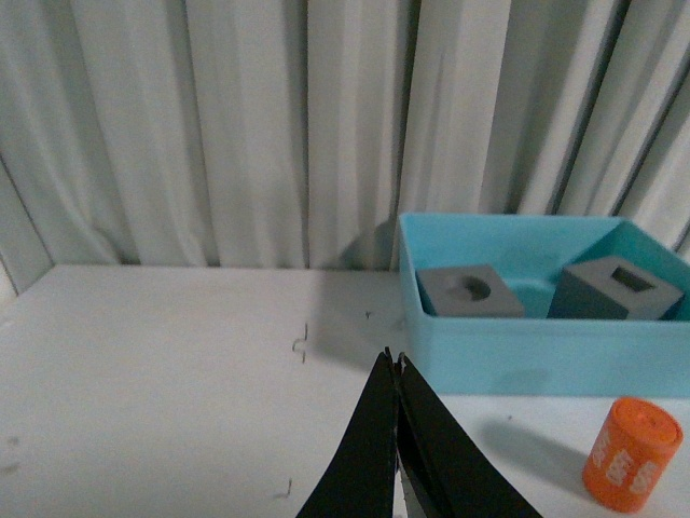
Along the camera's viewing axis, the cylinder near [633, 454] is 312 mm out.
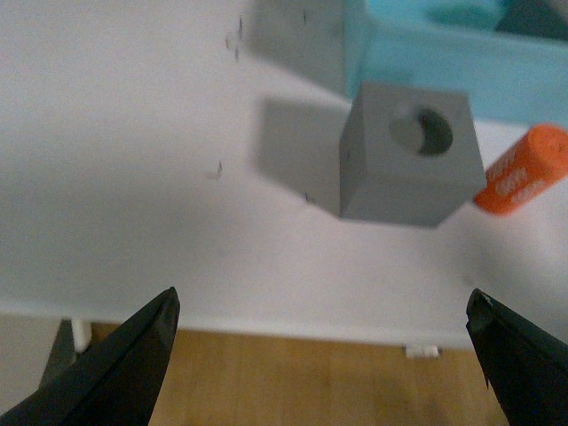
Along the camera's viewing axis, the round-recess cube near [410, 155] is 261 mm out.
